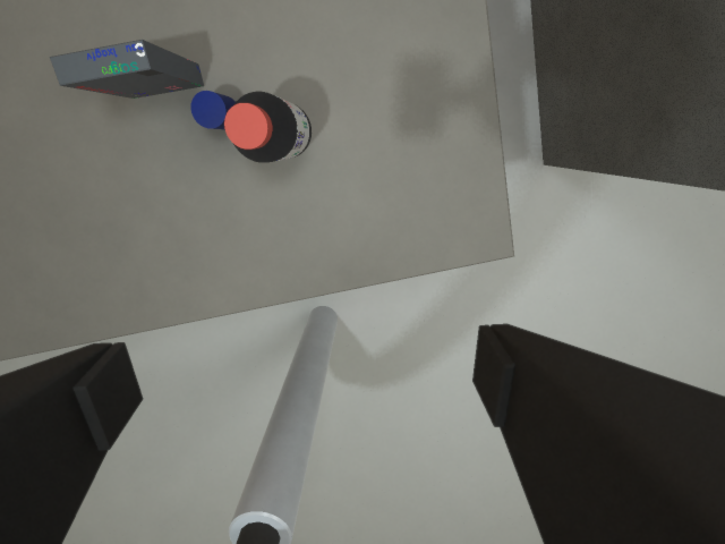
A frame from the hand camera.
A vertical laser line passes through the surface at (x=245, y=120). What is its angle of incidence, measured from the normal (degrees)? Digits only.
0
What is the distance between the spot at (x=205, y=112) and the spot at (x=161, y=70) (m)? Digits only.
0.050
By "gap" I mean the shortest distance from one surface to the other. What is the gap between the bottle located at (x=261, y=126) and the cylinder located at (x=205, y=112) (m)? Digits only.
0.019
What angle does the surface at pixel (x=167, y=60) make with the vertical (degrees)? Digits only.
0
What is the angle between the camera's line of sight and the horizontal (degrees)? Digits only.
71
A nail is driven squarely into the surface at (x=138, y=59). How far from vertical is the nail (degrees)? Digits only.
0
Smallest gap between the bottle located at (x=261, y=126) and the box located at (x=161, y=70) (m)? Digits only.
0.060
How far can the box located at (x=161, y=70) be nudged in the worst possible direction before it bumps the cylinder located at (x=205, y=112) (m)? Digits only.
0.013
